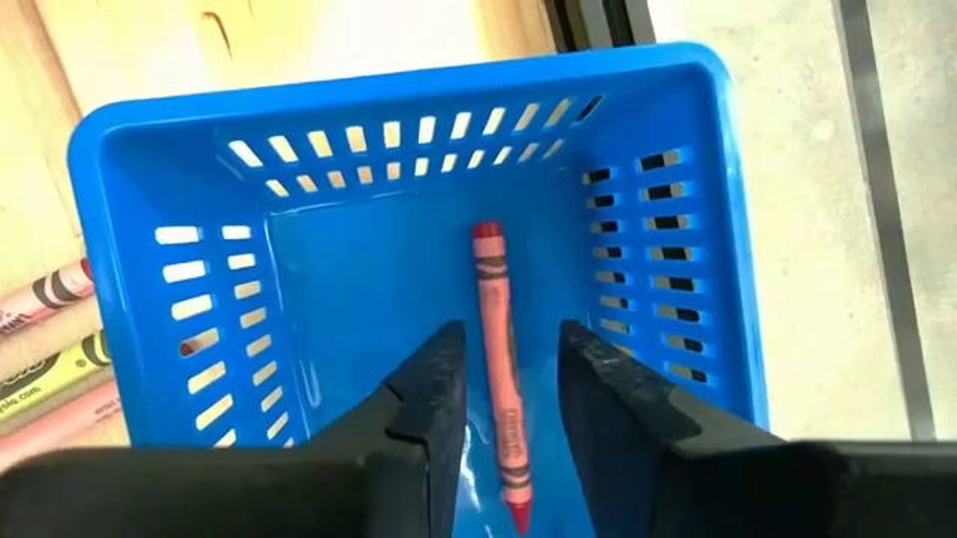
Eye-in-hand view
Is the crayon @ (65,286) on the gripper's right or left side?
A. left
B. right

A

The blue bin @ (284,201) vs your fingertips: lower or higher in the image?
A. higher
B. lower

A

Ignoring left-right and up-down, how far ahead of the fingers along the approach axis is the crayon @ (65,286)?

1.3 cm

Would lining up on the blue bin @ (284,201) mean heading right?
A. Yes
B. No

B

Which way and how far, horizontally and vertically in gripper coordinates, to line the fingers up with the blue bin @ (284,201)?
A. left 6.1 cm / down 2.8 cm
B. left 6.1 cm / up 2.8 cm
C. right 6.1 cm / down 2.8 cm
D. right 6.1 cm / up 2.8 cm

B

